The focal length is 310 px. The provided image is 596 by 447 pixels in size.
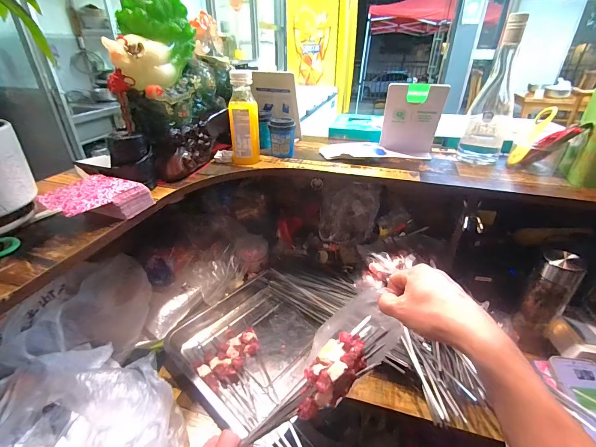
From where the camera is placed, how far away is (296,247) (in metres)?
0.830

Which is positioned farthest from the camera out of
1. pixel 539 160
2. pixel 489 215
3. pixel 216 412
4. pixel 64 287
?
pixel 489 215

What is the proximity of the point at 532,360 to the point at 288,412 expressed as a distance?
48.6 centimetres

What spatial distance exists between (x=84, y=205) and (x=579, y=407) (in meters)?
0.720

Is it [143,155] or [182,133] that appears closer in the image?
[143,155]

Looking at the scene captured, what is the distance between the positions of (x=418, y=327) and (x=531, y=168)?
0.529 meters

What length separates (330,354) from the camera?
15.23 inches

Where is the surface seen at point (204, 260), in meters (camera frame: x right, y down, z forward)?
(-0.205, 0.080, 0.671)

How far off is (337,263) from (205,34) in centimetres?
60.0

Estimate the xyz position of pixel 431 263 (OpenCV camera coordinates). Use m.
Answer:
(0.277, 0.082, 0.636)

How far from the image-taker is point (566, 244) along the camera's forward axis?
0.695m

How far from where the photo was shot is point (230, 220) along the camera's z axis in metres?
0.763

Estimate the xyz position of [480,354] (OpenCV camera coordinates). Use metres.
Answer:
(0.164, 0.118, 0.276)

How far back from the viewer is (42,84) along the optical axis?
204.8 cm

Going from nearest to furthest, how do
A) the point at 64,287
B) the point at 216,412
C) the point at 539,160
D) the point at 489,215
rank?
the point at 216,412
the point at 64,287
the point at 539,160
the point at 489,215

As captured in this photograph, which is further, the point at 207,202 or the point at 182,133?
the point at 207,202

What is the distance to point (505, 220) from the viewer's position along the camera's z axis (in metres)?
0.760

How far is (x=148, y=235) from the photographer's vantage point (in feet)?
2.339

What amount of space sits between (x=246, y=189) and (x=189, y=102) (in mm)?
299

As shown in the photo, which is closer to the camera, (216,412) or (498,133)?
(216,412)

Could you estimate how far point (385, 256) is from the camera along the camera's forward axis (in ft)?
2.098

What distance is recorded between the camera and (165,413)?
1.425 ft

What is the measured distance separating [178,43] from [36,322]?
0.522 m
